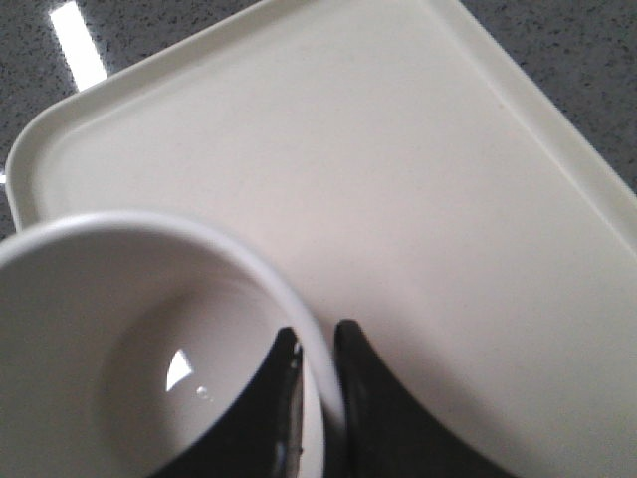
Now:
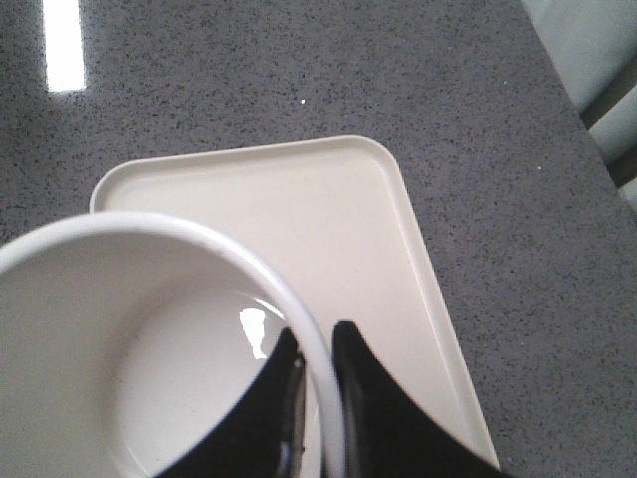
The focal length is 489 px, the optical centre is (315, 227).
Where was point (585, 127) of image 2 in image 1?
out of view
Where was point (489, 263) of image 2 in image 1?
[636, 64]
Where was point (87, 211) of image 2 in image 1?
[14, 198]
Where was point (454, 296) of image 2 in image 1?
[597, 133]
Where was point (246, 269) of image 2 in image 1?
moved
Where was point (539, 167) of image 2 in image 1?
out of view
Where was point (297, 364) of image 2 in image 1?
on the gripper
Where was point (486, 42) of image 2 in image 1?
out of view
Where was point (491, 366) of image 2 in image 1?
out of view
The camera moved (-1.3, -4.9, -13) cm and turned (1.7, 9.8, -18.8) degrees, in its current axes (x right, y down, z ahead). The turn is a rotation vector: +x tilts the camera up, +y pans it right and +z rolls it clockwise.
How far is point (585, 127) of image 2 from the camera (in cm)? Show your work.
In image 1: out of view, so can't triangulate
Depth by eye ≈ 43.8 cm
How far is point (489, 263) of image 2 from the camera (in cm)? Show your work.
In image 1: (636, 64)
Lens distortion: small
Corrected for the turn = (636, 64) rotated by (-1.7, -9.8, 18.8) degrees = (555, 182)
Disparity in y = 182 − 263 = -81 px
Pixels from centre = 182 − 227 = -45 px
Depth = (focal length × move down − pixels from centre × move ahead) ÷ disparity = (489 × (-4.9) − (-45) × (-13)) ÷ (-81) = (-2396.1 − 585) ÷ (-81) = -2981.1 ÷ (-81) = 36.8 cm
